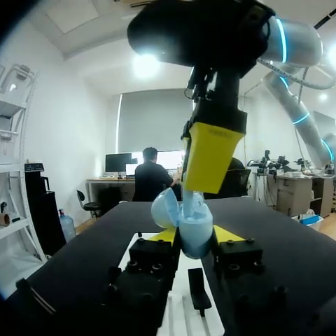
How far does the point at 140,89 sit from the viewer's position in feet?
8.802

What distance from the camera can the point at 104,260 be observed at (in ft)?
0.797

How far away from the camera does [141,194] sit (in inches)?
69.32

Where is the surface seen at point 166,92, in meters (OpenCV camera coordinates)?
(-0.088, -1.520, 2.724)

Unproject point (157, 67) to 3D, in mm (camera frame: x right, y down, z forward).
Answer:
(-246, -1594, 1943)

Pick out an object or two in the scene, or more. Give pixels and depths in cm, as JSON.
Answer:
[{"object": "case", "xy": [194, 223], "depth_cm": 9.5}]

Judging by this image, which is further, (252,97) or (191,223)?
(252,97)

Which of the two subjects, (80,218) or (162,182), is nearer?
(162,182)

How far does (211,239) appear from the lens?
0.101 m

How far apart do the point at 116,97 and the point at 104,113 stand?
46.9 cm

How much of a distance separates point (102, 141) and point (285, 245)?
3.079m

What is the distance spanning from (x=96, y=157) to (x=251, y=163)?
9.018 ft

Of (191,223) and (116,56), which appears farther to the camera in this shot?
(116,56)

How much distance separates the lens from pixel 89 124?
231.0 cm

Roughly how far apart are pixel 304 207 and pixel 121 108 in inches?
140.35

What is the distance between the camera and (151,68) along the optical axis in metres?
1.994

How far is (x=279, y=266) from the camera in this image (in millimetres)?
159

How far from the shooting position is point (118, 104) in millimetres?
2827
